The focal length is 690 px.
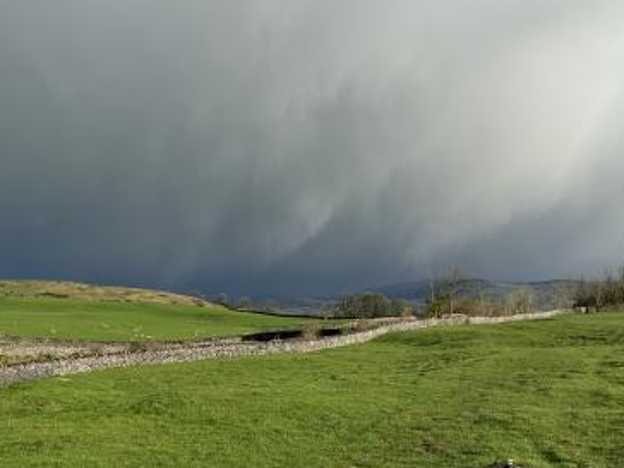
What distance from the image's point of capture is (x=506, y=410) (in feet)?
89.1

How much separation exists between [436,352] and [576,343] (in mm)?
12002

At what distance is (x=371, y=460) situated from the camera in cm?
2126

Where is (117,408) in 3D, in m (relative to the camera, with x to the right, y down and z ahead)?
(-8.19, 7.44, 30.07)

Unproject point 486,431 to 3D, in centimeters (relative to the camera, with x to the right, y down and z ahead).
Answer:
(616, 698, 2396)

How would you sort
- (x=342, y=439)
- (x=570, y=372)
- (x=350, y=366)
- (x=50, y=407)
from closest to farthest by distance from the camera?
(x=342, y=439)
(x=50, y=407)
(x=570, y=372)
(x=350, y=366)

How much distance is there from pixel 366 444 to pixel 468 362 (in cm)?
2174

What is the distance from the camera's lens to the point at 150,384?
126 feet

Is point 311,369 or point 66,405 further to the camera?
point 311,369

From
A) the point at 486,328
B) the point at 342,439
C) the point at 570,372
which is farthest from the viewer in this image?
the point at 486,328

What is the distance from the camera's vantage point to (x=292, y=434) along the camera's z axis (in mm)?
24715

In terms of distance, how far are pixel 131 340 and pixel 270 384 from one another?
4051 cm

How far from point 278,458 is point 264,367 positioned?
22378mm

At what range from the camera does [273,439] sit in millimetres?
24015

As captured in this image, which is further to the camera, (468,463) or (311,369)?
(311,369)

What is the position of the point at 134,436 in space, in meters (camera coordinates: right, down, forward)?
(-6.23, 7.18, 25.04)

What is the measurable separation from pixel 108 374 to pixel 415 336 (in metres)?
28.9

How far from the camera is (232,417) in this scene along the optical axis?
89.3ft

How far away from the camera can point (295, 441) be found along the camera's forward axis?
23.7 meters

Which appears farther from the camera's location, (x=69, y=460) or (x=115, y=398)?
(x=115, y=398)

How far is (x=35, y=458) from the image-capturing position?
22073mm

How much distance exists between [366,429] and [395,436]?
5.17ft

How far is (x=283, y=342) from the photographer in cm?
5611
